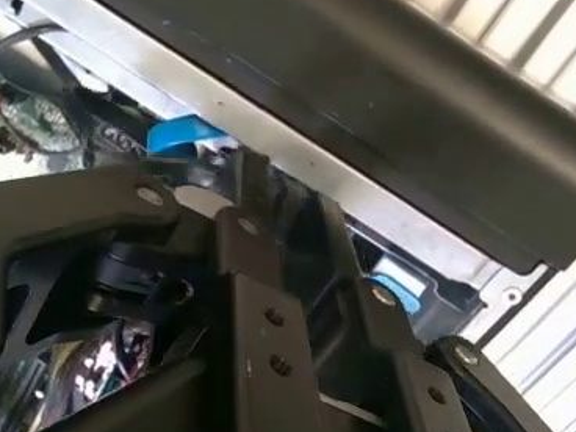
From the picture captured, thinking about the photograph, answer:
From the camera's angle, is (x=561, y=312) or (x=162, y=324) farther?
(x=561, y=312)

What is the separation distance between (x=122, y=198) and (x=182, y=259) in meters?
0.014

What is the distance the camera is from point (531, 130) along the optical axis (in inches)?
6.00

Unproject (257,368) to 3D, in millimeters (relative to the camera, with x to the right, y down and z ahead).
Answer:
(-4, 20, 79)

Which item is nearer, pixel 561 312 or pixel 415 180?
pixel 415 180

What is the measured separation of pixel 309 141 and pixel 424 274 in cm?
5.4

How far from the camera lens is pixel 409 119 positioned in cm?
15.4

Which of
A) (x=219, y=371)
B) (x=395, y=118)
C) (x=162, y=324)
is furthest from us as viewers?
(x=395, y=118)

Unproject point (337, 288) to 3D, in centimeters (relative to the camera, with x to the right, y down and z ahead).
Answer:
(1.0, 1.4, 12.3)

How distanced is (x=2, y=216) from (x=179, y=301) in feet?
0.121

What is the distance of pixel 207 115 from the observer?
0.165 meters

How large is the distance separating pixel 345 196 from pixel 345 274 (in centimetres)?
4.2

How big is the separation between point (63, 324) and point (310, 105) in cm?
8.5

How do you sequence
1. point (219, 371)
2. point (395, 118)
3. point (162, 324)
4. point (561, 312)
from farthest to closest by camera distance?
1. point (561, 312)
2. point (395, 118)
3. point (162, 324)
4. point (219, 371)

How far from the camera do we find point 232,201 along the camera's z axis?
132mm

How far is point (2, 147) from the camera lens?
0.350 m

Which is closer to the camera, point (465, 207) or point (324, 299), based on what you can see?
point (324, 299)

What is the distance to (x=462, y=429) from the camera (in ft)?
0.292

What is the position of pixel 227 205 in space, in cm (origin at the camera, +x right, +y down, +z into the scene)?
(-1.2, -0.2, 12.6)

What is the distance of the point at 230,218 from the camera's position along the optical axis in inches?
4.60

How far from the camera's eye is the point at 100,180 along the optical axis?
4.16 inches

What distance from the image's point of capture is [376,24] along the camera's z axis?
15.2 centimetres
